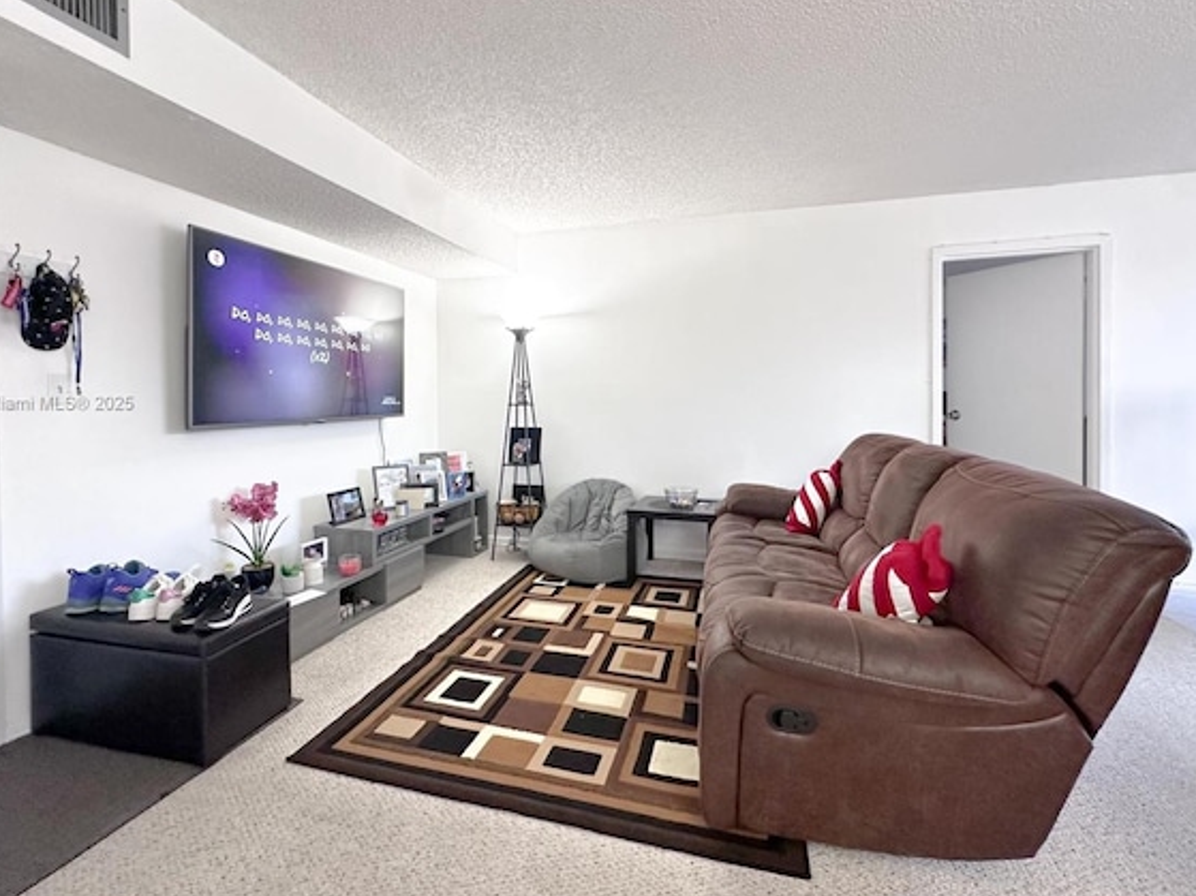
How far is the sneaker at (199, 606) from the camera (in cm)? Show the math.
Edge pixels: (222, 574), (180, 631)
Actual size parallel to the image plane ≈ 24.1 cm
Size in pixels = √((222 − 180)² + (631 − 574)²) = 71 px
Focal length ≈ 580 px
Depth = focal length × actual size / size in pixels = 580 × 24.1 / 71 = 196.9 cm
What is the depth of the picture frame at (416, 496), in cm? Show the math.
Edge pixels: (396, 497), (437, 497)
Actual size parallel to the image plane ≈ 26.3 cm
Size in pixels = 437 − 396 = 41 px
Depth = focal length × actual size / size in pixels = 580 × 26.3 / 41 = 372.0 cm
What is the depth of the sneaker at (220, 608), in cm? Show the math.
Edge pixels: (196, 631), (247, 583)
Actual size parallel to the image plane ≈ 23.6 cm
Size in pixels = √((247 − 196)² + (631 − 583)²) = 70 px
Depth = focal length × actual size / size in pixels = 580 × 23.6 / 70 = 195.5 cm
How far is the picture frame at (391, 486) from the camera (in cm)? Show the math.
Edge pixels: (389, 464), (389, 509)
Actual size parallel to the image plane ≈ 28.5 cm
Size in pixels = 509 − 464 = 45 px
Depth = focal length × actual size / size in pixels = 580 × 28.5 / 45 = 367.3 cm
